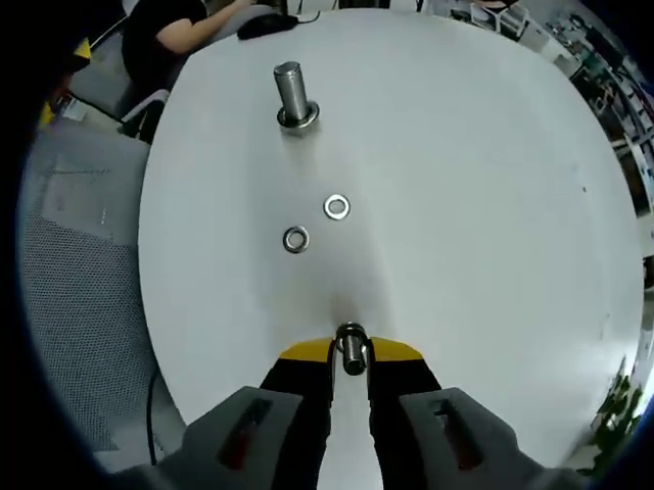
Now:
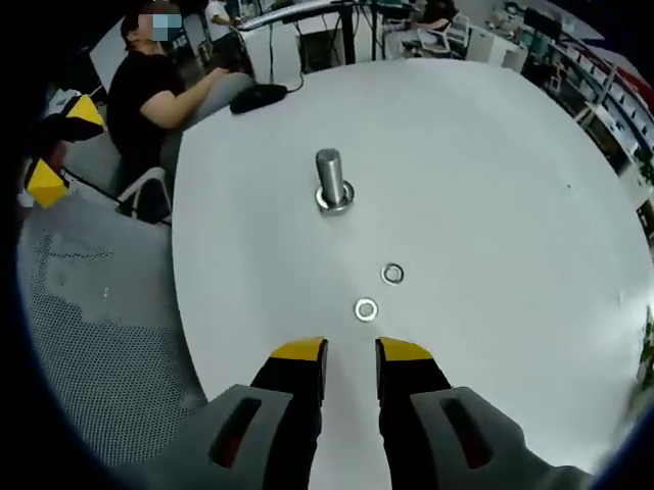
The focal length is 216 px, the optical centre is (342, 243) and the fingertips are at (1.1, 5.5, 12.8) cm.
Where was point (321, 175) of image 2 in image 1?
[280, 87]
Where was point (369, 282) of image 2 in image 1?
[308, 210]
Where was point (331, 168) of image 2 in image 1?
[290, 80]
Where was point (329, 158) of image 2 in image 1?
[287, 69]
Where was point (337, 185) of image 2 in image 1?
[298, 100]
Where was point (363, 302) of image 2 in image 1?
[295, 231]
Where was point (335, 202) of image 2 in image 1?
[296, 119]
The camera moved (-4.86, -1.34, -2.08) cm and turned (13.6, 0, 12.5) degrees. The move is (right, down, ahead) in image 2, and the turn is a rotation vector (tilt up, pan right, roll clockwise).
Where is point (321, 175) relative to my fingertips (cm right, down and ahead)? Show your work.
In image 1: (280, 87)
Lens distortion: too large to triangulate
Depth: about 16.6 cm
Right of the camera: about -1.7 cm
Down from the camera: about -5.5 cm
From the fingertips = (right, down, depth) - fingertips = (-1.7, -5.5, 16.6) - (1.1, 5.5, 12.8) = (-2.8, -11.0, 3.8) cm
Is that point where the fingertips would close? no
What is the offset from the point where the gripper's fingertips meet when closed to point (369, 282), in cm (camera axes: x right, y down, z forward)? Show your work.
In image 1: (308, 210)
Lens distortion: small
Without the rotation = (308, 210) rotated by (-13.6, 0, -12.5) degrees = (307, 269)
Shift in x = 307 - 369 = -62 px
Pixels from centre = 307 - 342 = -35 px
Depth = (focal length * move right - pixels from centre * move ahead) / shift = (216 * (-4.86) - (-35) * (-2.08)) / (-62) = (-1049.76 - 72.8) / (-62) = -1122.56 / (-62) = 18.1 cm
Right of the camera = (x - centre x) * depth / focal length = (369 - 342) * 18.1 / 216 = 2.3 cm
Down from the camera = (y - centre y) * depth / focal length = (282 - 243) * 18.1 / 216 = 3.3 cm
From the fingertips = (right, down, depth) - fingertips = (2.3, 3.3, 18.1) - (1.1, 5.5, 12.8) = (1.2, -2.2, 5.3) cm
Is that point where the fingertips would close? no
